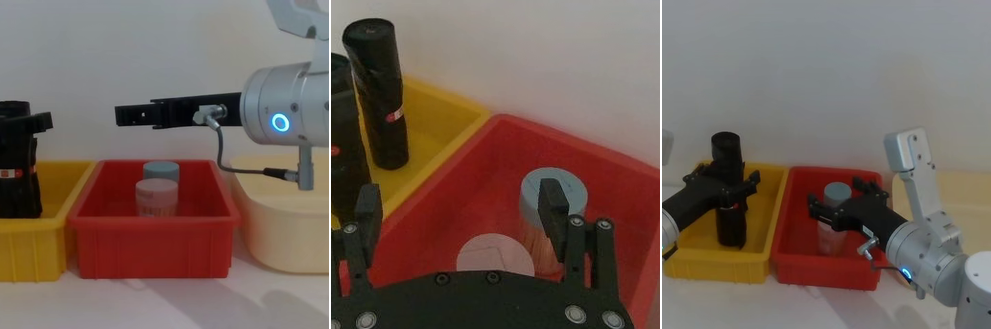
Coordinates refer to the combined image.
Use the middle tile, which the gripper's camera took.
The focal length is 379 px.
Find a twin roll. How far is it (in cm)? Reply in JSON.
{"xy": [376, 85], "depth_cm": 36.1}
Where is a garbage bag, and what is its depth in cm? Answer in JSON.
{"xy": [338, 168], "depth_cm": 33.2}
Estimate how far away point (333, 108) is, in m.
0.250
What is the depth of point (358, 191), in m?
0.354
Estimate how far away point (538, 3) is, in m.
0.339
